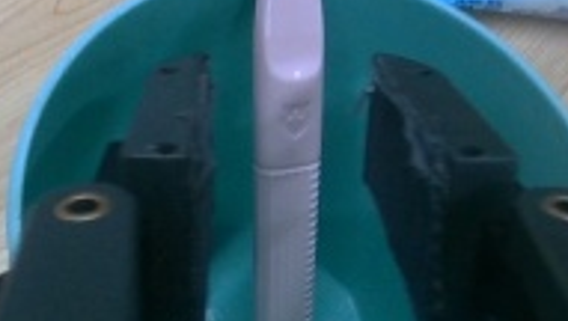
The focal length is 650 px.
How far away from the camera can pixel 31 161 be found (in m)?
0.080

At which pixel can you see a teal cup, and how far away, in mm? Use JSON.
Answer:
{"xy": [78, 81], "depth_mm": 95}

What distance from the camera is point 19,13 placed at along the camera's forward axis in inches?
8.41

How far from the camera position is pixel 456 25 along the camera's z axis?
0.110m

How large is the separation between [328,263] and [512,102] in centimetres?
8.3

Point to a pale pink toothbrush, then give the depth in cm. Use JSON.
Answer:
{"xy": [281, 60], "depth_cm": 9.5}

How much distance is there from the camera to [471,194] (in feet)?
0.254

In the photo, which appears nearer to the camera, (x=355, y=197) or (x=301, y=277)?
(x=301, y=277)

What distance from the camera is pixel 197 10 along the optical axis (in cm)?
10.1

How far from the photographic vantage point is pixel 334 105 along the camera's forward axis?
0.133 m

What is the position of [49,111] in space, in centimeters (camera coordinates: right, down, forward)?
(-3.3, -0.7, 8.9)

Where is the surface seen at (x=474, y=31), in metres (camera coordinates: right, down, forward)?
(0.032, -0.022, 0.109)

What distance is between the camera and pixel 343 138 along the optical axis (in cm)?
14.3

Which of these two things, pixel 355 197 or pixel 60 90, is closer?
pixel 60 90

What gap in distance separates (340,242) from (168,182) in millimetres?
101

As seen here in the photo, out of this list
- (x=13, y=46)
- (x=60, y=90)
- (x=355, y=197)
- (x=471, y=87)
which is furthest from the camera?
(x=13, y=46)

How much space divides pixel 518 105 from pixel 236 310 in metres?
0.098

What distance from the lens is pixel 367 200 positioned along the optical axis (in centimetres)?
15.4
